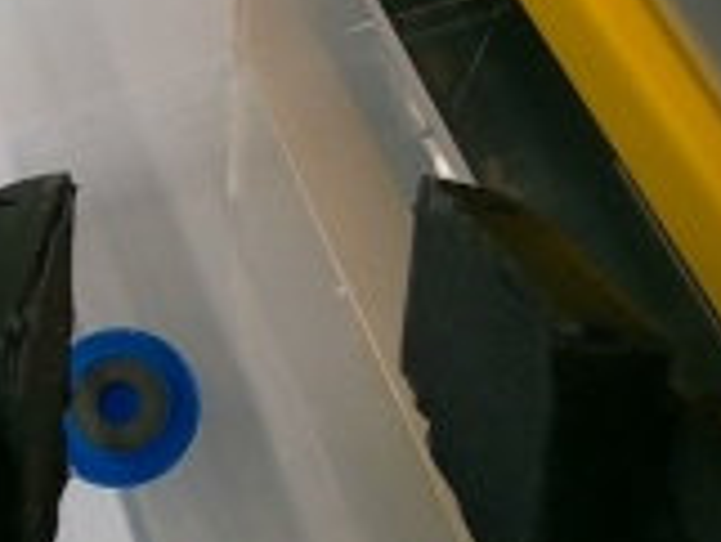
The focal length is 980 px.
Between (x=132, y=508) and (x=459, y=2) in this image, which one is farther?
(x=459, y=2)

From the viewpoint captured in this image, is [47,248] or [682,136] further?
[682,136]

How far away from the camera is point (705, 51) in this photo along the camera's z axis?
11.5cm

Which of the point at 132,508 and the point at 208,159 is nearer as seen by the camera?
the point at 132,508

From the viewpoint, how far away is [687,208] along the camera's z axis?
11.7cm

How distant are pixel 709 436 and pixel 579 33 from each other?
0.202ft

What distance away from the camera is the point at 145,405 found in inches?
7.04

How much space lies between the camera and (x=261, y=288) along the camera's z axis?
0.22 metres

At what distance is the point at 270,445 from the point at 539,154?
9.4cm

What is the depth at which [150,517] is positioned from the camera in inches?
7.99

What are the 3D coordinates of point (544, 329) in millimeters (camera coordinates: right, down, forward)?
(13, 4, 77)

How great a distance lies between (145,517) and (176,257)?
0.06 m

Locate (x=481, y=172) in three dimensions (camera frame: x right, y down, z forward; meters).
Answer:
(0.028, -0.024, 0.246)

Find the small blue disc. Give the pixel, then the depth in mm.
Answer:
(127, 405), 179 mm

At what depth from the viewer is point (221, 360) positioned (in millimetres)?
216

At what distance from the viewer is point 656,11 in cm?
11.8

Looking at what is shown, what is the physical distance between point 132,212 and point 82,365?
5.6 cm

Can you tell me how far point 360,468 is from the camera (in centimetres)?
21.4
